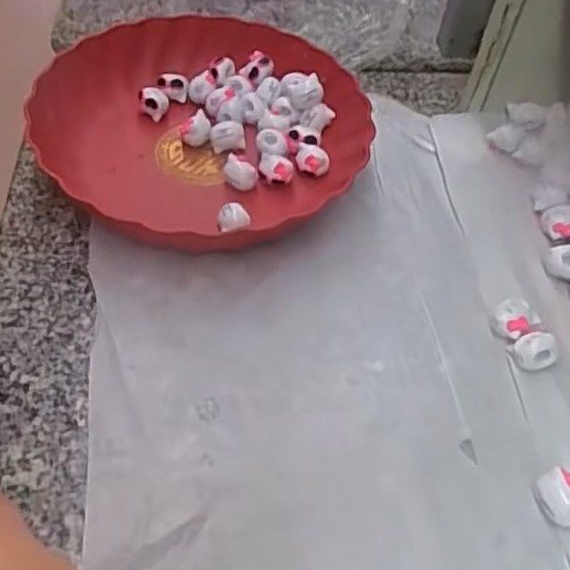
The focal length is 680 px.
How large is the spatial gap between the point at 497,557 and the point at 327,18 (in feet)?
1.58

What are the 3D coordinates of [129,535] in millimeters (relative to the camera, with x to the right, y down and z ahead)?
(-76, 121, 341)

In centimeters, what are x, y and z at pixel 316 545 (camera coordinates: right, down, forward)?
(1.4, 12.5, 35.0)

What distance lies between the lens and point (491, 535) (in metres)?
0.37

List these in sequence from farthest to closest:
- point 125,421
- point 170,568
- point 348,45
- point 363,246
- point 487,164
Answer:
1. point 348,45
2. point 487,164
3. point 363,246
4. point 125,421
5. point 170,568

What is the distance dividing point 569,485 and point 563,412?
0.05 metres

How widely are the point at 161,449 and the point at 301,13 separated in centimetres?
44.4

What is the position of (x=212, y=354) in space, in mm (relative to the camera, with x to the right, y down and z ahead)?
(-44, 41, 413)

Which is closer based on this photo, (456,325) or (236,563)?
(236,563)

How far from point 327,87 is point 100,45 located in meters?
0.19

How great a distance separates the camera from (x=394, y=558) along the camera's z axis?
0.35 m

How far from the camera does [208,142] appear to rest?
1.698 feet

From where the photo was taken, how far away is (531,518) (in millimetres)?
378

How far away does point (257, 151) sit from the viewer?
0.51 m

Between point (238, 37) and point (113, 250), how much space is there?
233 millimetres

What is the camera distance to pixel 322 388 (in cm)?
40.9

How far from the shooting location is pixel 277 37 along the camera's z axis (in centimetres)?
56.9

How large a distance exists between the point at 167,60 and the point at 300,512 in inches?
14.41

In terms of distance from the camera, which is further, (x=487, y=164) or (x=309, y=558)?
(x=487, y=164)

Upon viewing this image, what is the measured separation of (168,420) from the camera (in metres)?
0.38

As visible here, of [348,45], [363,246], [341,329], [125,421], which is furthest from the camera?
[348,45]

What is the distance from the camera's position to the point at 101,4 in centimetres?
63.3

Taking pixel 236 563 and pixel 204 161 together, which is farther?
pixel 204 161
